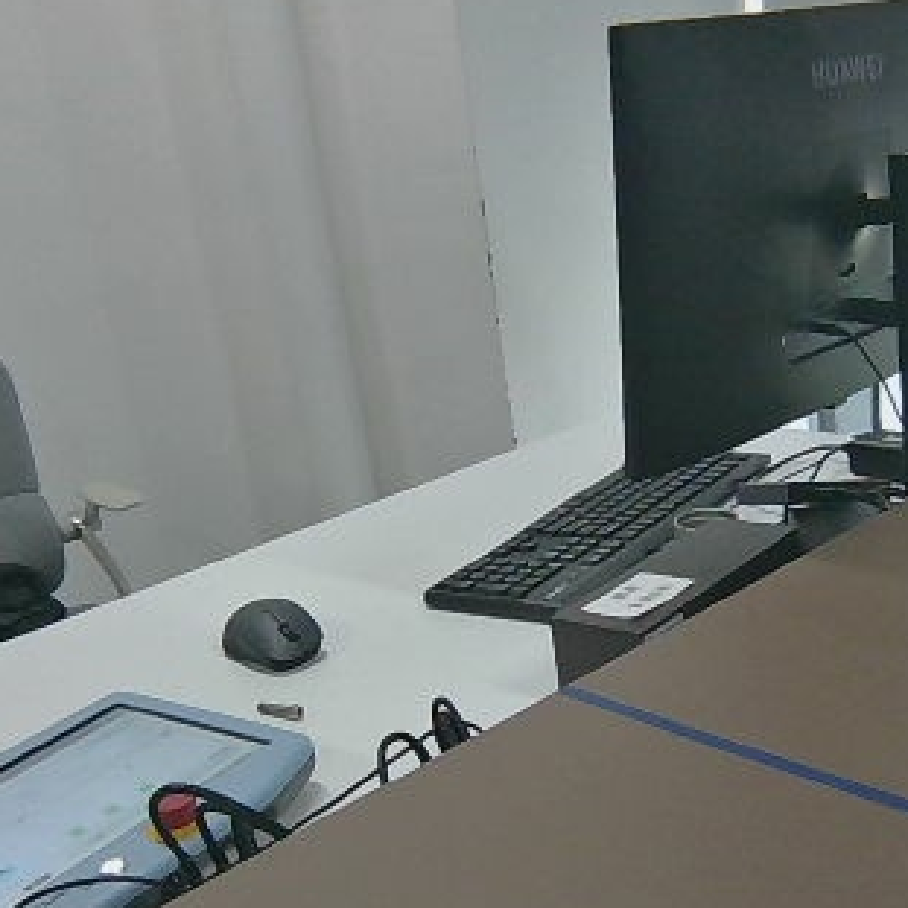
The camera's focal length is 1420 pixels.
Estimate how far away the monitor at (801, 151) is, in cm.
112.2
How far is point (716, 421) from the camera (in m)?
1.118
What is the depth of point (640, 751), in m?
0.742
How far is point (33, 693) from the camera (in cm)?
112.2
